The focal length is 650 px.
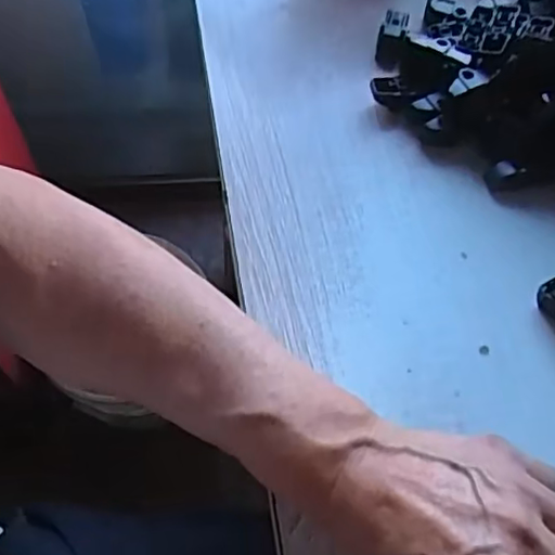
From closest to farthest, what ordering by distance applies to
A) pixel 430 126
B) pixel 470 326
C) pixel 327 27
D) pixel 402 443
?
pixel 402 443 → pixel 470 326 → pixel 430 126 → pixel 327 27

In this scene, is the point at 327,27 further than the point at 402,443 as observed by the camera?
Yes

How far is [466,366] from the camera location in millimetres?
389

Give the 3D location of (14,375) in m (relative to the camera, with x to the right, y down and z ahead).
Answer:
(-0.361, 0.135, 0.891)

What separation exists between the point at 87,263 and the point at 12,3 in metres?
0.749

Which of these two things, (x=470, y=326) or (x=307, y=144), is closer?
(x=470, y=326)

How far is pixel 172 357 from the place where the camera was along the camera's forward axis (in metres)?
0.316

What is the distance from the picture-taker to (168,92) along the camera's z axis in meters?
1.354

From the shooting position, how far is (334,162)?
0.459 m

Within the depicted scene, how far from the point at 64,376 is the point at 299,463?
0.410 ft

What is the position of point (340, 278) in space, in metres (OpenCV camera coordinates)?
(0.040, 0.000, 0.414)

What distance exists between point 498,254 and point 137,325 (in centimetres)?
24.1

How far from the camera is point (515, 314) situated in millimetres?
405

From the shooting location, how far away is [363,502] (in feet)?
0.994

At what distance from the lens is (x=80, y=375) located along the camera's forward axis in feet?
1.067

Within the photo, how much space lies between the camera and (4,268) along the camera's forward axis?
0.303 meters

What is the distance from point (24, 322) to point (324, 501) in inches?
6.61

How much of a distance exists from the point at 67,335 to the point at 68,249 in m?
0.042

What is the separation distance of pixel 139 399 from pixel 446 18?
373mm

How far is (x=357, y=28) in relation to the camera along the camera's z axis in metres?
0.521

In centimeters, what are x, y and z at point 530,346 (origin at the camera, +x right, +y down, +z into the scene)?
(15.2, 4.2, 39.6)

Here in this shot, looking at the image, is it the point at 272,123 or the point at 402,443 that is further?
the point at 272,123

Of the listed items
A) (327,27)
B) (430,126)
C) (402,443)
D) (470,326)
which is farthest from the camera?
(327,27)
